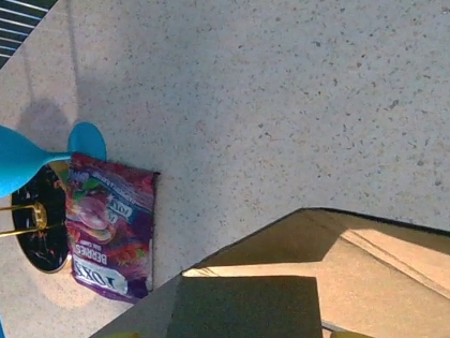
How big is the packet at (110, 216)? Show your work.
True span ~ 15.2 cm
Opposite edges: (106, 296), (113, 163)
Apparent span = sqrt((113 - 106)**2 + (296 - 163)**2) = 133 px
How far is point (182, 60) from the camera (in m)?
0.396
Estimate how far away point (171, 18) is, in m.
0.398
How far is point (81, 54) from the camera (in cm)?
48.5
